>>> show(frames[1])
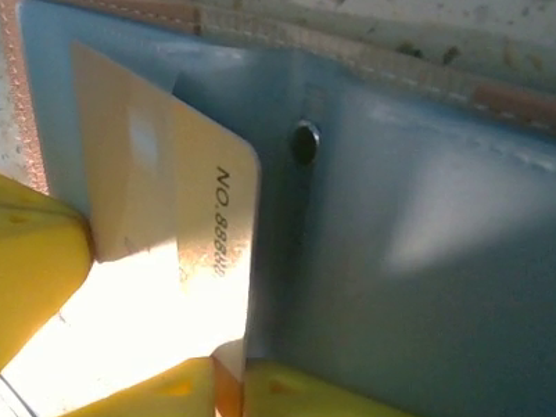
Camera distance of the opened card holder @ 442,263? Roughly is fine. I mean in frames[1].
about 66 mm
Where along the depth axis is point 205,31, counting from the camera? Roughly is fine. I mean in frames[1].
about 81 mm
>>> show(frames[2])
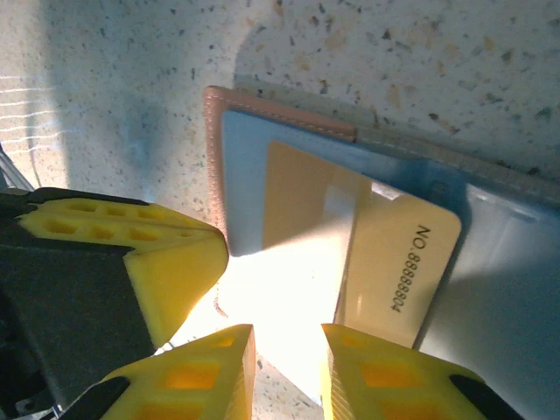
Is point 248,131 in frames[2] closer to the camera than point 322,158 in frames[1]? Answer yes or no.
no
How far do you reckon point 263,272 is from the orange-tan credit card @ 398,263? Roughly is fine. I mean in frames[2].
about 56 mm
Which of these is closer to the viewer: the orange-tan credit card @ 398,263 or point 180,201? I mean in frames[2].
the orange-tan credit card @ 398,263
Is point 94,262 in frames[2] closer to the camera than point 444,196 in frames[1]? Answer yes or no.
no
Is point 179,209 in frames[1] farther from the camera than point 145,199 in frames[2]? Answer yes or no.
no
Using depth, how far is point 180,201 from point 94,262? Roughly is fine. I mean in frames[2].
about 74 mm
